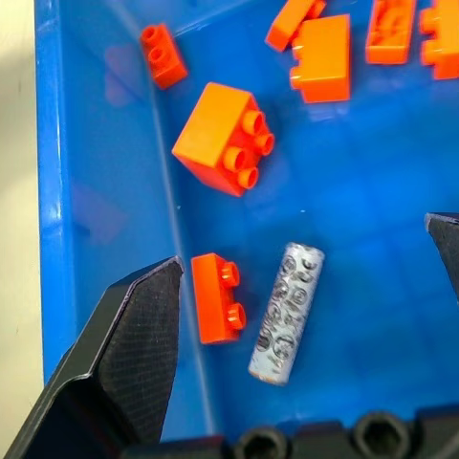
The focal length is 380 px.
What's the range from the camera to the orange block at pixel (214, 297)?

14.0 cm.

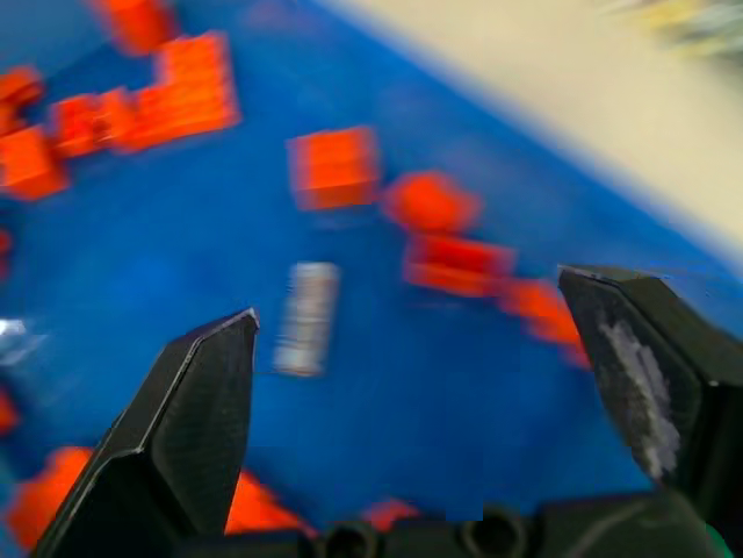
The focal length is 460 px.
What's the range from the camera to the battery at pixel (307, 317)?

18.2 cm.

